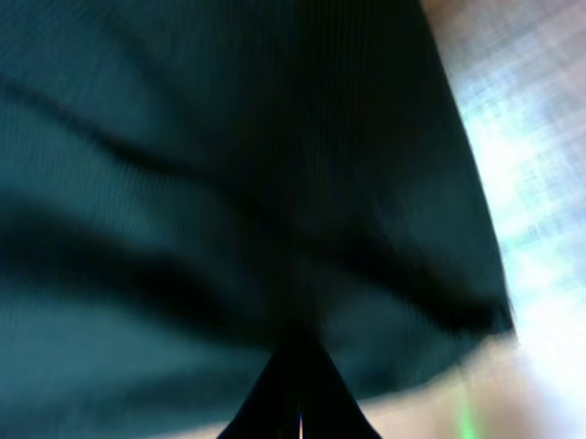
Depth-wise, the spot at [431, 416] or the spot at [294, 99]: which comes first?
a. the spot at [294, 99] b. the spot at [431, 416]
a
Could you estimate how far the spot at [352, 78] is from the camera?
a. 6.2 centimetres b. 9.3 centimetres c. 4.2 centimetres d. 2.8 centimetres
a
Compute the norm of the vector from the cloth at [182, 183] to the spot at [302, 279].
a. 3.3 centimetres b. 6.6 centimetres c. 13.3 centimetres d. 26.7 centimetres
a
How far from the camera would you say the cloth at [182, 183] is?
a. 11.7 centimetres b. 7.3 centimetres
b
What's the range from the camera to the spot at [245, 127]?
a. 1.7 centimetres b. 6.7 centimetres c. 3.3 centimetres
b
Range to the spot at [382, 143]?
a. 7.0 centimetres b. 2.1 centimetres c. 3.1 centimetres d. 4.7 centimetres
a
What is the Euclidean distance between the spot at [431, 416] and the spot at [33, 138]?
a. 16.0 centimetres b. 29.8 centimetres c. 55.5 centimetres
a
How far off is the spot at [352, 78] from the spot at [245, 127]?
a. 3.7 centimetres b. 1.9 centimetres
b
